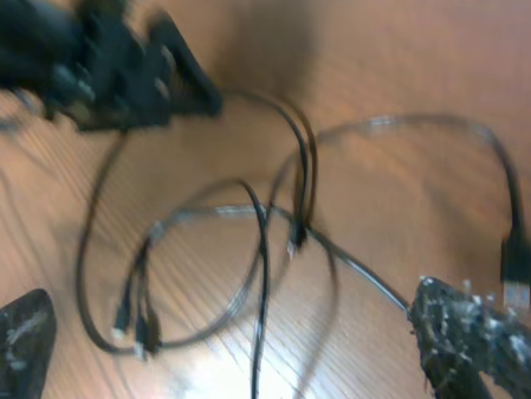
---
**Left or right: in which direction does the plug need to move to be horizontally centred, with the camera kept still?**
Left

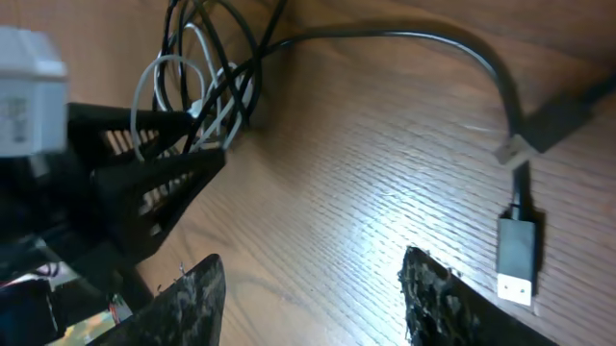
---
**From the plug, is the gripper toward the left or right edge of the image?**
Left

